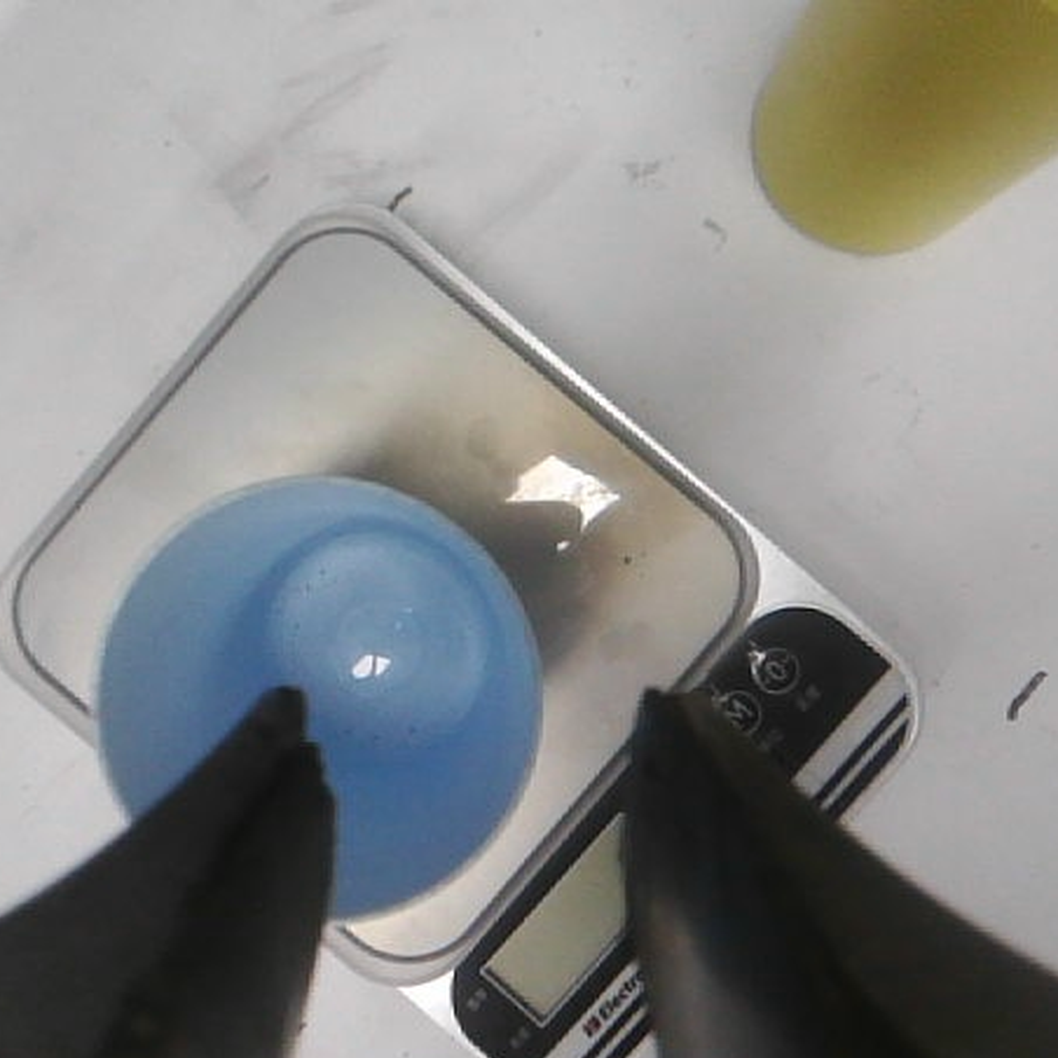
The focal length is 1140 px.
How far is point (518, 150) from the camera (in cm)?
30.3
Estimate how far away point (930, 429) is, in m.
0.298
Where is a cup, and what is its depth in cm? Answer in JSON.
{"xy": [328, 586], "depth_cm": 23.2}
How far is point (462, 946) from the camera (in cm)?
27.1
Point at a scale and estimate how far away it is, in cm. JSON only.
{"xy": [359, 361], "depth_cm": 26.9}
